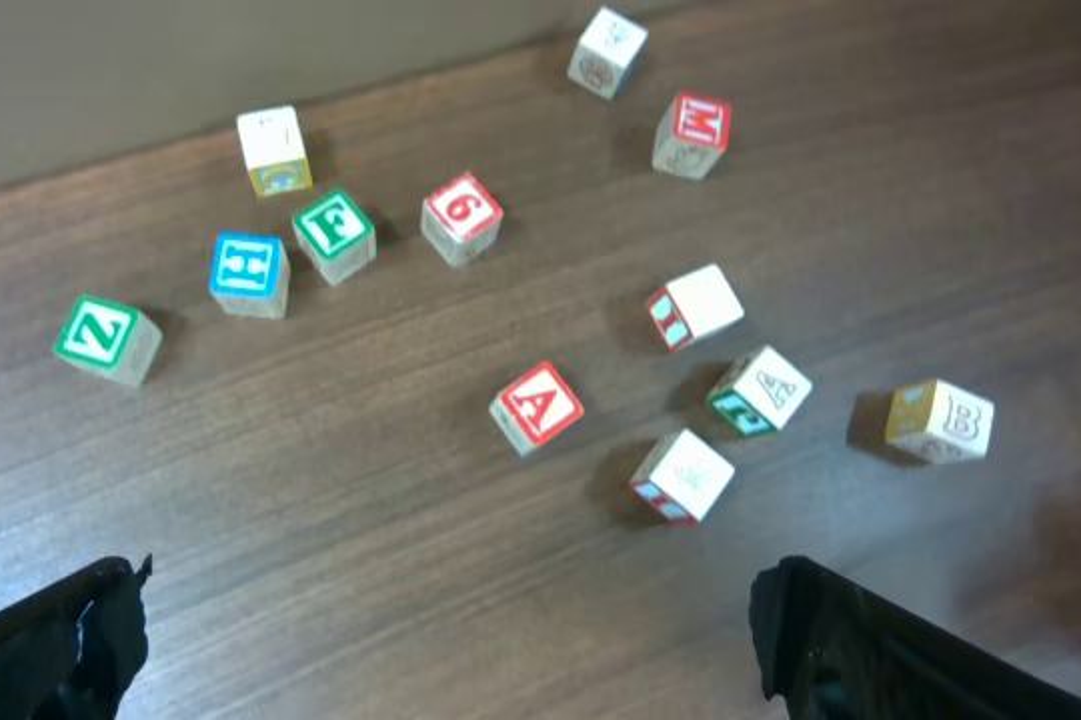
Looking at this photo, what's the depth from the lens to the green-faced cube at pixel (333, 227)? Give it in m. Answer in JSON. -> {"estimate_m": 0.313}
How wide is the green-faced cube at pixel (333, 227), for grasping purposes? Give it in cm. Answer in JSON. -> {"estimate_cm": 3.3}
